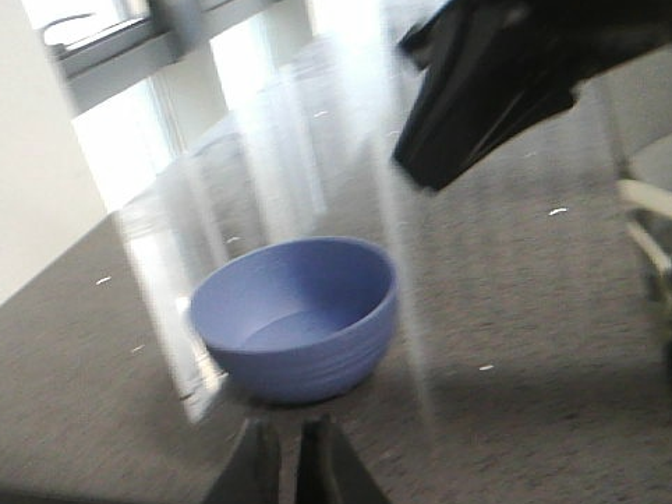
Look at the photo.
### Give me the depth of the lighter blue bowl seen at x=294, y=317. Report lengths in millimeters. A rough figure will do.
Estimated at 514 mm.

### Find the true width of the lighter blue bowl seen at x=294, y=317. Report lengths in millimeters. A rough figure will do.
Around 124 mm, I'd say.

